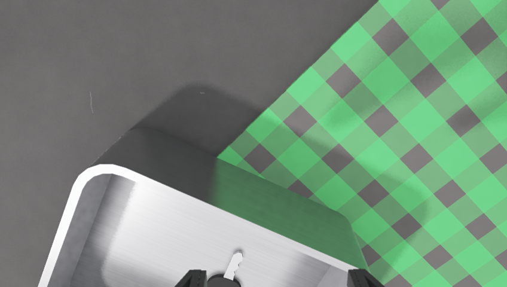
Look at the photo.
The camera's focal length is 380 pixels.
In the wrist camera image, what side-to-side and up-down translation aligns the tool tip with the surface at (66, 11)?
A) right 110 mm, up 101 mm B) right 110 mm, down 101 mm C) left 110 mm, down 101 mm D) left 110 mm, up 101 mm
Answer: D) left 110 mm, up 101 mm
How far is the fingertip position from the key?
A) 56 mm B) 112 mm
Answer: B) 112 mm
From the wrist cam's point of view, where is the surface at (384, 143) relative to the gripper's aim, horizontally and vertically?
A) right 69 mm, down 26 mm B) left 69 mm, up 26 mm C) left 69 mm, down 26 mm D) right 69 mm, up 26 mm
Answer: D) right 69 mm, up 26 mm
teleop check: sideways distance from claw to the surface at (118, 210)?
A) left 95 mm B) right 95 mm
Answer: A) left 95 mm
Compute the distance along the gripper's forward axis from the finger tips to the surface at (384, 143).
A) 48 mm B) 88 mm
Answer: B) 88 mm
